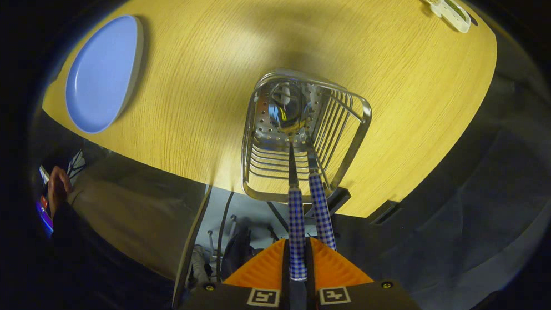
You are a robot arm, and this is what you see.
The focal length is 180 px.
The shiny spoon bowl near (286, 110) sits 0.196 metres from the camera.
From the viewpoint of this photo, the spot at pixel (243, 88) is 0.187 metres away.
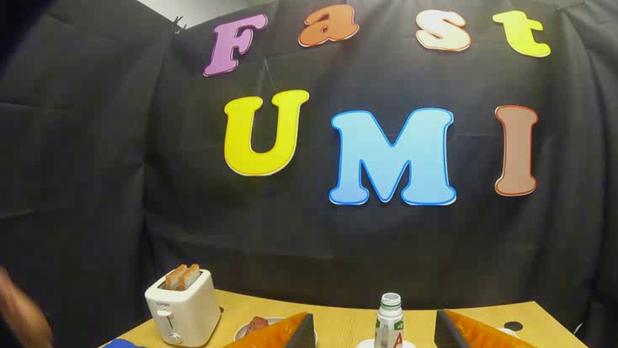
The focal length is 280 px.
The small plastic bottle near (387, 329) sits 0.419 metres from the camera.
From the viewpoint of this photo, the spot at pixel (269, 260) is 0.847 metres away.
